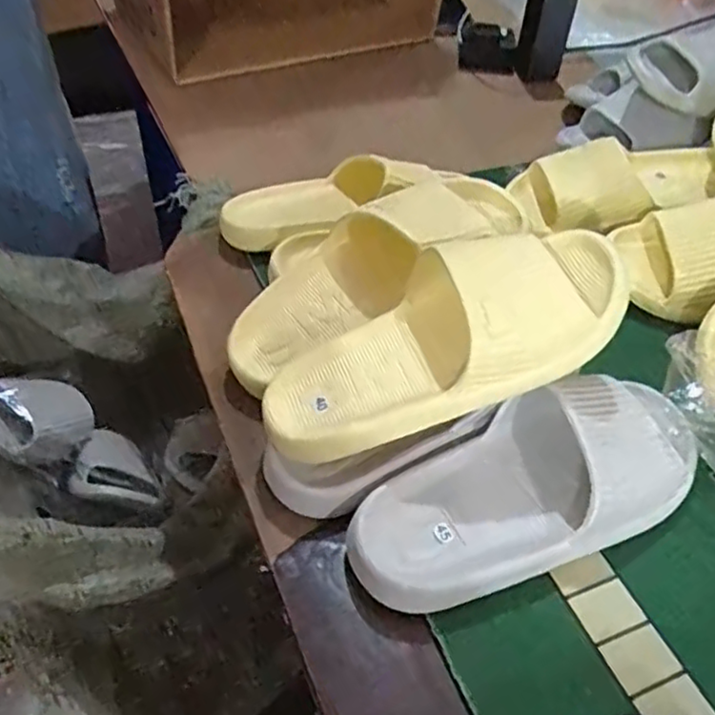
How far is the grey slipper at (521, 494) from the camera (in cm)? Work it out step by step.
Edge pixels: (348, 561), (687, 424)
Actual size across the view ~ 23.1 cm
Size in pixels = sqrt((687 - 348)**2 + (561 - 424)**2) = 366 px
Focal length ~ 690 px
Depth = focal length * actual size / size in pixels = 690 * 23.1 / 366 = 43.5 cm
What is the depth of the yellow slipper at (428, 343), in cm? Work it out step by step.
Edge pixels: (262, 399), (624, 265)
Actual size across the view ~ 24.7 cm
Size in pixels = sqrt((624 - 262)**2 + (399 - 265)**2) = 386 px
Depth = focal length * actual size / size in pixels = 690 * 24.7 / 386 = 44.2 cm
